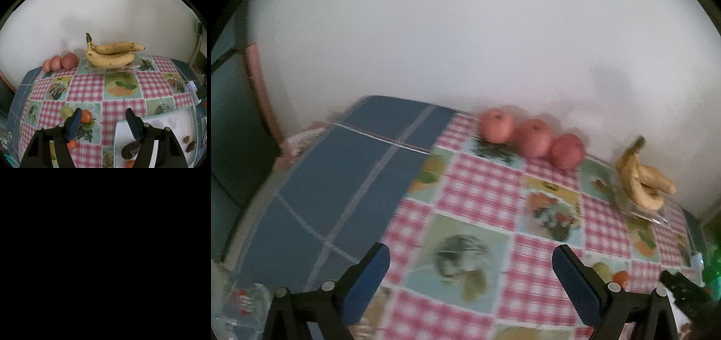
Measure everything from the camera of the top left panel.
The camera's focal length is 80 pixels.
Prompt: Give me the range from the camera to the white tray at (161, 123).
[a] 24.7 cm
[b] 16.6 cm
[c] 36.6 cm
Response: b

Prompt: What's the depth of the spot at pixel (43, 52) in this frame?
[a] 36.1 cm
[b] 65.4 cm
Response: a

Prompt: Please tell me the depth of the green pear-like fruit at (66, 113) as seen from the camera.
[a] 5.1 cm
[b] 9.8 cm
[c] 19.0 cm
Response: c

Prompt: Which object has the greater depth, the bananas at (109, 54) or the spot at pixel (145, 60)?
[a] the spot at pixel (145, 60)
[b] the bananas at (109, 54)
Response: a

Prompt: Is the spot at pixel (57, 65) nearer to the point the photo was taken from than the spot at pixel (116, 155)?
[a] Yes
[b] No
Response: b

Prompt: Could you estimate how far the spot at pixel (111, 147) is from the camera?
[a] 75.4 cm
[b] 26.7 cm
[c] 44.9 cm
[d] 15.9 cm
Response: d

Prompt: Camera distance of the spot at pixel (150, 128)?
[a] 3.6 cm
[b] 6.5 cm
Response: b

